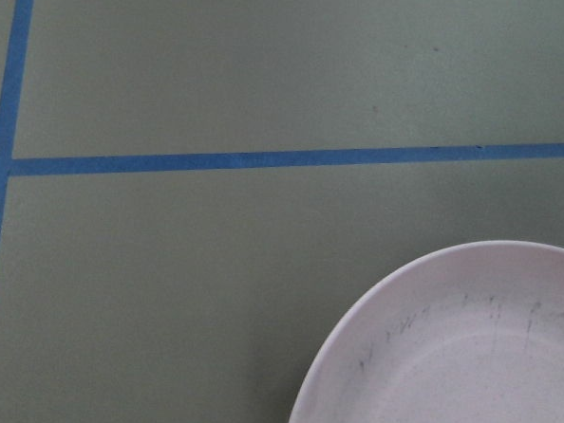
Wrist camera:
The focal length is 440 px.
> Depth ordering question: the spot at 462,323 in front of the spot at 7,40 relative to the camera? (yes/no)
yes
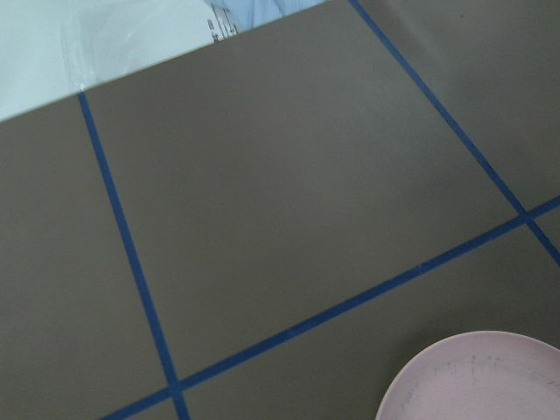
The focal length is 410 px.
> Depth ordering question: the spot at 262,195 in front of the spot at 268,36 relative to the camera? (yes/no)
yes
